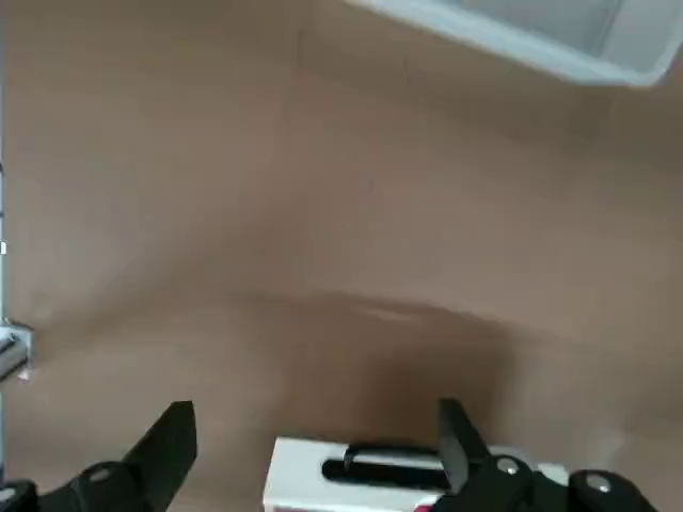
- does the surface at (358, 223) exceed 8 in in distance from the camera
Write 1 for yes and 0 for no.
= 1
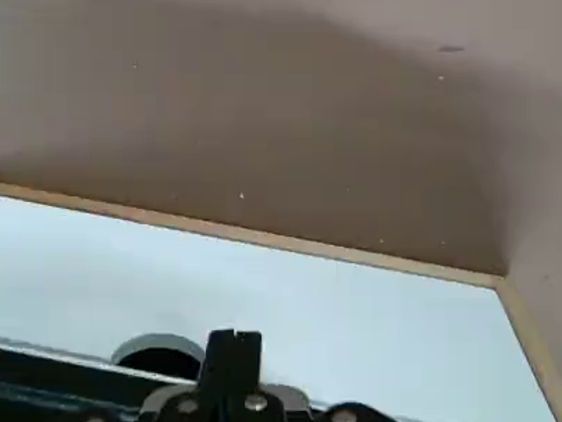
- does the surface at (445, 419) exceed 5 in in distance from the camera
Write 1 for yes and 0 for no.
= 1
